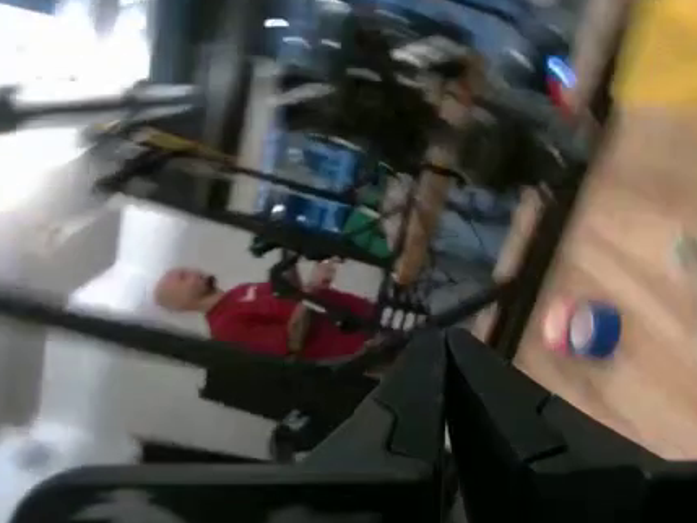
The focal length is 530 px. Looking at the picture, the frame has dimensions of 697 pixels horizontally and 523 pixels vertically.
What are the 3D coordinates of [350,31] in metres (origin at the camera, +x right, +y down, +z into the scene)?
(0.002, -0.189, 0.440)

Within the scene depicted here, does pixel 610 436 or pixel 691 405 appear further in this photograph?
pixel 691 405

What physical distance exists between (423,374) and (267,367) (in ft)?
2.142

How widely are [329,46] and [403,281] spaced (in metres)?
1.375

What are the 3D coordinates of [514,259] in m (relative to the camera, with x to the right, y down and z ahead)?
(0.254, -0.004, 0.791)

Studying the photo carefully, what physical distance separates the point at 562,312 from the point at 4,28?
285.3 cm

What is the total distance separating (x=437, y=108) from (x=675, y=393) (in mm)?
319

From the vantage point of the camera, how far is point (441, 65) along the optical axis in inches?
18.36

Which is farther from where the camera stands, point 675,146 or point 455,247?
point 455,247

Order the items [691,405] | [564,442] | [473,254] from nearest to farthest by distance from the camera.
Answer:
[564,442] → [691,405] → [473,254]

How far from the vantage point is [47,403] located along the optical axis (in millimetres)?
3798

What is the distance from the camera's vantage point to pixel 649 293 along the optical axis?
1.511 feet

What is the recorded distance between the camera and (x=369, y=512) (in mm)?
34

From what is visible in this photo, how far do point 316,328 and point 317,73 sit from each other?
162.5 cm

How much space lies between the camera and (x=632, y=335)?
47.0cm

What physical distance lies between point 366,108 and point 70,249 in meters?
3.494

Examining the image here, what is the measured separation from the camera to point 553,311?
588 mm

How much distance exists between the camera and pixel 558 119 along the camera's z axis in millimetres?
646

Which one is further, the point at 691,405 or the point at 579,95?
the point at 579,95

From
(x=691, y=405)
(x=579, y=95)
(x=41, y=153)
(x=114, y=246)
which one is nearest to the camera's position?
(x=691, y=405)

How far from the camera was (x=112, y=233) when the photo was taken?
144.38 inches

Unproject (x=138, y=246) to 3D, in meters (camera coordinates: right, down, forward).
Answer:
(-1.344, -0.098, 3.580)

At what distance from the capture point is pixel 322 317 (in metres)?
2.007
